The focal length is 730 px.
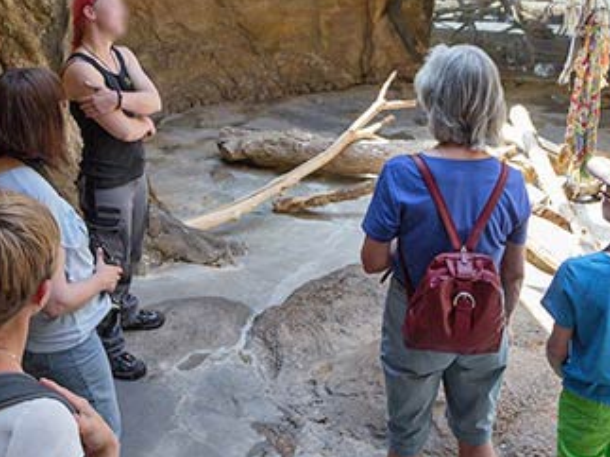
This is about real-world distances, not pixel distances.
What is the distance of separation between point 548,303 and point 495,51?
12.1 metres

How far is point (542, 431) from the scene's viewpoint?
3.02 meters

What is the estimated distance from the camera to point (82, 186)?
10.4 feet

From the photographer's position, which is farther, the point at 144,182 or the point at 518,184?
the point at 144,182

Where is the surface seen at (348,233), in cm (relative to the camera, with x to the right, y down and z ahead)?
(33, 2, 533)

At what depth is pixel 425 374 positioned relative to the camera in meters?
2.04

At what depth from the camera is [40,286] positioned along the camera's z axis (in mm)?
1324

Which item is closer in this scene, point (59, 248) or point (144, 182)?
point (59, 248)

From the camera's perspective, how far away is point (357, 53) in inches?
460

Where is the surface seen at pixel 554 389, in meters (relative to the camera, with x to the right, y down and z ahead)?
(1.12, 0.71, 3.27)

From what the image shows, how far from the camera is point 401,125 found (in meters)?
9.81

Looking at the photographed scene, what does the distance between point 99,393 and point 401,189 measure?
1.02 m

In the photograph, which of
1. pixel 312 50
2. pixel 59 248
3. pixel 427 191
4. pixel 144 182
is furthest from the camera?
pixel 312 50

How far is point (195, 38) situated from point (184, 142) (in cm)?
249

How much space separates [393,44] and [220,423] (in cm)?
965

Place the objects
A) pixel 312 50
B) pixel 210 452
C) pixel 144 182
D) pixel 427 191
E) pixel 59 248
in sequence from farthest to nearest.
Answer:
pixel 312 50, pixel 144 182, pixel 210 452, pixel 427 191, pixel 59 248

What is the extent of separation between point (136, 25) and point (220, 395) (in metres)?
8.06

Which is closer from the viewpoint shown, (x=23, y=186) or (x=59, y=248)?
(x=59, y=248)

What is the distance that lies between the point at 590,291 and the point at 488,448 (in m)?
0.60

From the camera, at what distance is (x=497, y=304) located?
6.12ft

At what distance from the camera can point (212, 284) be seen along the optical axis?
4.29 meters

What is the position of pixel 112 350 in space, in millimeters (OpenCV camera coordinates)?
(-828, 516, 3317)

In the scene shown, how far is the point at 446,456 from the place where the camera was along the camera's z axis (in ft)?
9.46
